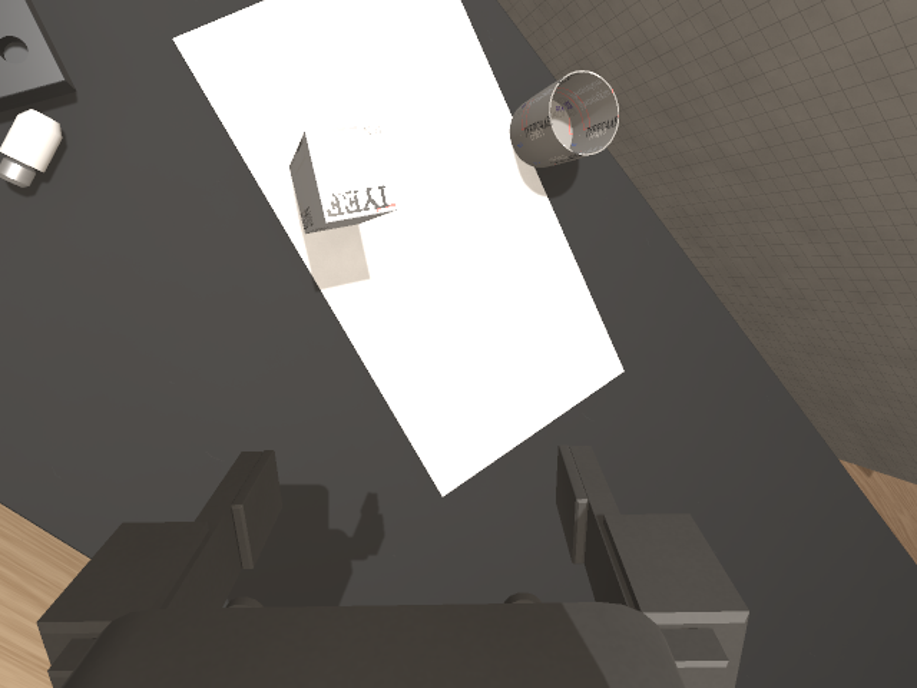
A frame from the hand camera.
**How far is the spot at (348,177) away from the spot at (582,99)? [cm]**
23

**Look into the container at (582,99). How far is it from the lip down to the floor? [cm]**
6

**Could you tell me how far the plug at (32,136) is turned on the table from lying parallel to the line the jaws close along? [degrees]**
61

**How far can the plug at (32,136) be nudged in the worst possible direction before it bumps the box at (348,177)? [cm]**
14

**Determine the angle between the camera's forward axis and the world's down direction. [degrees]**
21

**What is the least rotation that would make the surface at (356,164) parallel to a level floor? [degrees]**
0

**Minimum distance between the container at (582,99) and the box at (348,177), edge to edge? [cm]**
13

